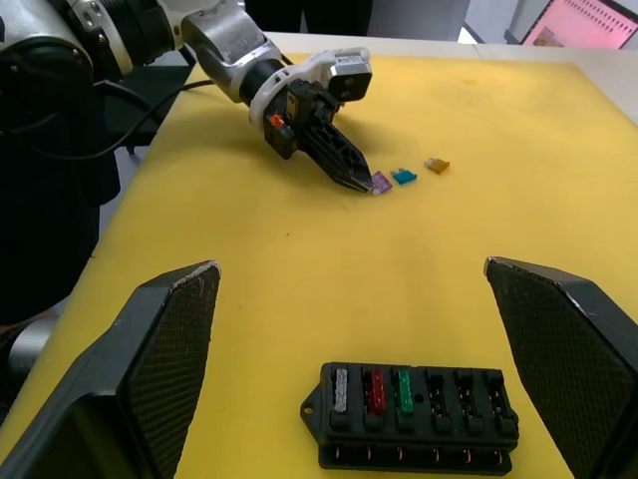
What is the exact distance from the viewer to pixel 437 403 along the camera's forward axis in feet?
0.613

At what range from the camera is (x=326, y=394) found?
0.614 feet

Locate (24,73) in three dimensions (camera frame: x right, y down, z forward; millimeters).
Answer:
(-193, -109, 254)

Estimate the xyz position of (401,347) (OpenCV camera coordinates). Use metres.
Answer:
(0.047, 0.063, 0.228)

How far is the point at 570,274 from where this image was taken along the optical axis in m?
0.078

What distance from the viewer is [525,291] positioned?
86 mm

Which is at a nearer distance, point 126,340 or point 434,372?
point 126,340

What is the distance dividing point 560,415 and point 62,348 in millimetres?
248

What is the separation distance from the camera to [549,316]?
76mm

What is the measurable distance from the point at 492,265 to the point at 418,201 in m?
0.222

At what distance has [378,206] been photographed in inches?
12.21

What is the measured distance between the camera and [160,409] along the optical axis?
6.6 centimetres

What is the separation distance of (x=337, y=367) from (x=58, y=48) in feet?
0.898

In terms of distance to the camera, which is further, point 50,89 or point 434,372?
point 50,89

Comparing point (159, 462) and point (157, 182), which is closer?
point (159, 462)

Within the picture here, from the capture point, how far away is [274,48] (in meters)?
0.338

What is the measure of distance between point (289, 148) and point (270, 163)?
0.088ft
